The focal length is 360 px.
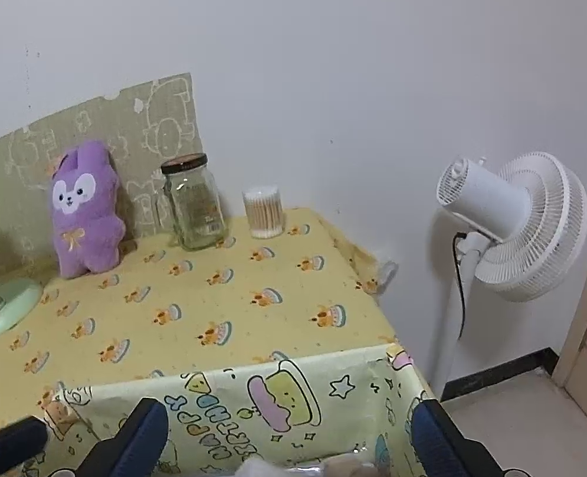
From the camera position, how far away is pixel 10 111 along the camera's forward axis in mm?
496

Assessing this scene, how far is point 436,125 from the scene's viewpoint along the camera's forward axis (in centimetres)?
66.7

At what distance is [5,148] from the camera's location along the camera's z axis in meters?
0.52

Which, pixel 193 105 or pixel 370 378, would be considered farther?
pixel 193 105

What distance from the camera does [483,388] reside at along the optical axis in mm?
1050

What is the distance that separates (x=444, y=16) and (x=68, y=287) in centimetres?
84.1

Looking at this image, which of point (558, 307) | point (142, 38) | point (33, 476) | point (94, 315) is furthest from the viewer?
point (558, 307)

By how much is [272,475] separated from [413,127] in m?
0.66

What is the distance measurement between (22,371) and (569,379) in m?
1.47

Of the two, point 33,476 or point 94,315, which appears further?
point 94,315

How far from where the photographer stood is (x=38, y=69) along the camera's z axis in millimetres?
485

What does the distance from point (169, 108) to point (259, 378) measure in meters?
0.54

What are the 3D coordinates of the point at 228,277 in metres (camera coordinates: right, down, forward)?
(-0.084, 0.049, 0.459)

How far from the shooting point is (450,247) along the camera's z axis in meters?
0.78

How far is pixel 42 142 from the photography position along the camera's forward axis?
0.54 metres

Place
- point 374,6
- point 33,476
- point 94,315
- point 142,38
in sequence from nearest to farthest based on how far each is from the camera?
point 33,476 → point 94,315 → point 142,38 → point 374,6

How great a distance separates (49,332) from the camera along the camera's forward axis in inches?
15.58

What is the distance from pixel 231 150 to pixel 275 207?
15.3cm

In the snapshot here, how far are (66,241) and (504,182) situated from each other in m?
0.73

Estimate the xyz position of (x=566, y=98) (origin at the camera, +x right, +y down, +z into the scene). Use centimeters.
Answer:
(67.3, -39.2, 67.6)

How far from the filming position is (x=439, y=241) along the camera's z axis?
772 millimetres

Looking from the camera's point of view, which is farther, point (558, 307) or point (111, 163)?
point (558, 307)

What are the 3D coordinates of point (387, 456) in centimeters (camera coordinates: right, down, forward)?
(5.1, 11.3, 16.3)
